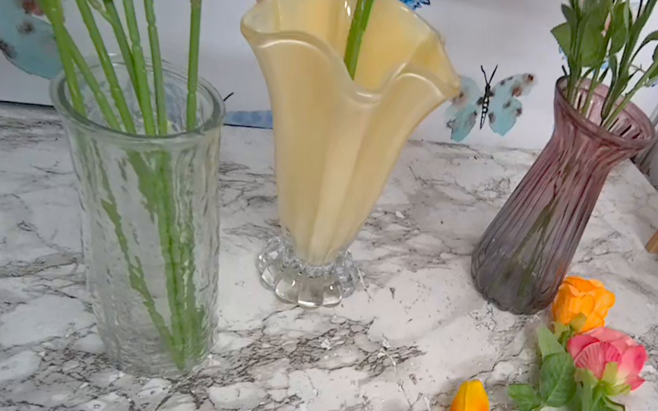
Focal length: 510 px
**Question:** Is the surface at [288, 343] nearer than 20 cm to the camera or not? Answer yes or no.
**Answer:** No

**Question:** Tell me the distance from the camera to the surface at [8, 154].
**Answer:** 55.2 cm

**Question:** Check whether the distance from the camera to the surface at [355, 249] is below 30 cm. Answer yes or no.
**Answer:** No

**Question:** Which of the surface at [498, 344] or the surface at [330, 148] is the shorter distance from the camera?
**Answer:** The surface at [330, 148]

